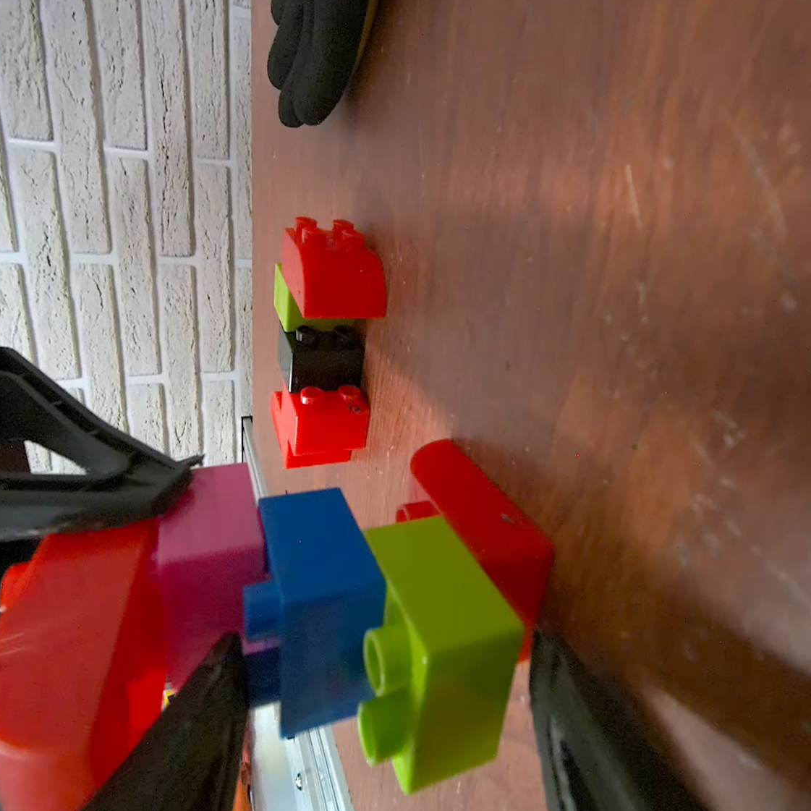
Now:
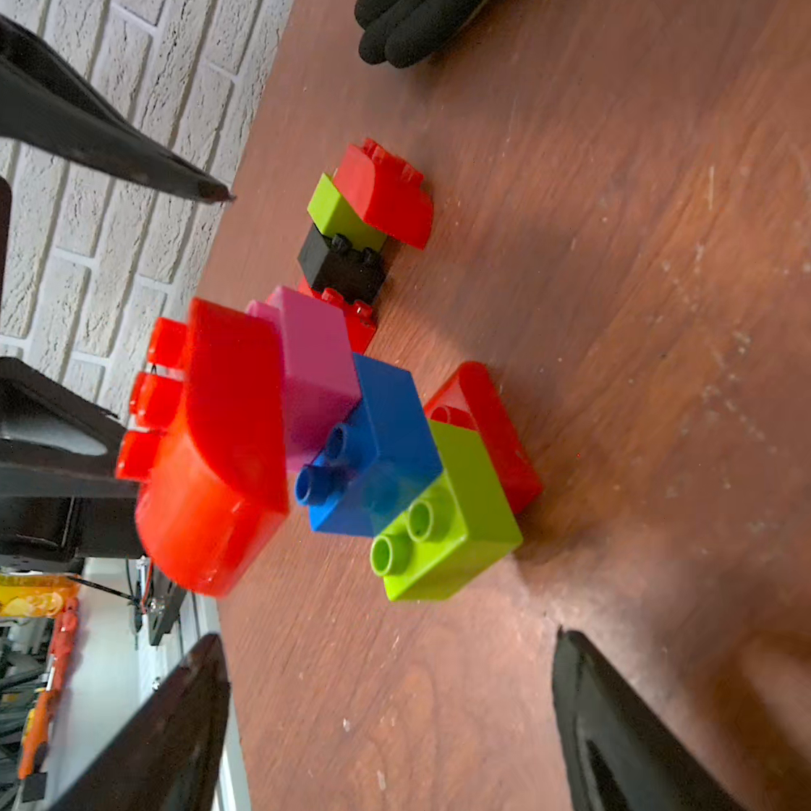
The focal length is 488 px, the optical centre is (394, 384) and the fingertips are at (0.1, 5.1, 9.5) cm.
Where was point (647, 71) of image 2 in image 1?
[527, 54]
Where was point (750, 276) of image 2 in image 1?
[713, 322]
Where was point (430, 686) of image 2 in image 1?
out of view
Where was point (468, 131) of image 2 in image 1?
[390, 173]
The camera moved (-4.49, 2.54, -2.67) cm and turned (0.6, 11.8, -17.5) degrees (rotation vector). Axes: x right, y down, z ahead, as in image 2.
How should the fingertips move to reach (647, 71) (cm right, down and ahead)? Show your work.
Same point in image 1: (527, 54)
Lens distortion: small
With the camera's turn undone = (527, 54) rotated by (-0.6, -11.8, 17.5) degrees = (510, 115)
Disparity in x = 510 - 647 = -137 px
Pixels from centre = 510 - 394 = 116 px
Depth = (focal length * move right - pixels from centre * move ahead) / disparity = (488 * (-4.49) - 116 * (-2.67)) / (-137) = (-2191.12 - (-309.72)) / (-137) = -1881.4 / (-137) = 13.7 cm
Right of the camera ≈ 7.1 cm
Down from the camera ≈ -8.2 cm
Offset = (right, down, depth) - fingertips = (7.1, -8.2, 13.7) - (0.1, 5.1, 9.5) = (7.0, -13.3, 4.2) cm
Is that point where the fingertips would close? no
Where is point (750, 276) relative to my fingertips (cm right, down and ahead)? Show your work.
Same point in image 1: (713, 322)
Lens distortion: small
With the camera's turn undone = (713, 322) rotated by (-0.6, -11.8, 17.5) degrees = (589, 408)
Disparity in x = 589 - 750 = -161 px
Pixels from centre = 589 - 394 = 195 px
Depth = (focal length * move right - pixels from centre * move ahead) / disparity = (488 * (-4.49) - 195 * (-2.67)) / (-161) = (-2191.12 - (-520.65)) / (-161) = -1670.47 / (-161) = 10.4 cm
Right of the camera = (x - centre x) * depth / focal length = (750 - 394) * 10.4 / 488 = 7.6 cm
Down from the camera = (y - centre y) * depth / focal length = (276 - 384) * 10.4 / 488 = -2.3 cm
Offset = (right, down, depth) - fingertips = (7.6, -2.3, 10.4) - (0.1, 5.1, 9.5) = (7.5, -7.4, 0.9) cm
Is that point where the fingertips would close? no
